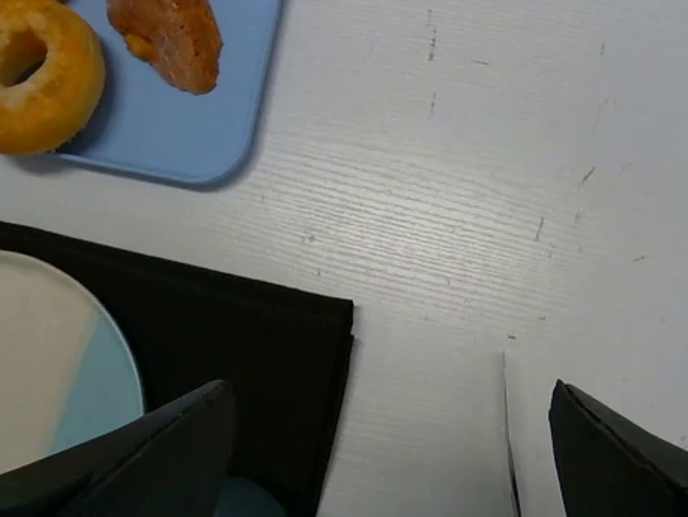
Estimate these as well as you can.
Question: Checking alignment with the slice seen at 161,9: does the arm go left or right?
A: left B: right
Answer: A: left

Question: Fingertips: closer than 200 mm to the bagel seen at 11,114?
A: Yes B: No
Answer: B: No

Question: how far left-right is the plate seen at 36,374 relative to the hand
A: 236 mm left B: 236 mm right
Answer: A: 236 mm left

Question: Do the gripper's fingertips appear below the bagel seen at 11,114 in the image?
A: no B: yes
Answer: B: yes

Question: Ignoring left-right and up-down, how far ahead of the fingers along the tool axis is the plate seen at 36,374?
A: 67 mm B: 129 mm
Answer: B: 129 mm

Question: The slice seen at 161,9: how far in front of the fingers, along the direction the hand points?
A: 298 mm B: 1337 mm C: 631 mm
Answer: A: 298 mm

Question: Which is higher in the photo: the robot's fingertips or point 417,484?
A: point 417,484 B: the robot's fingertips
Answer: B: the robot's fingertips

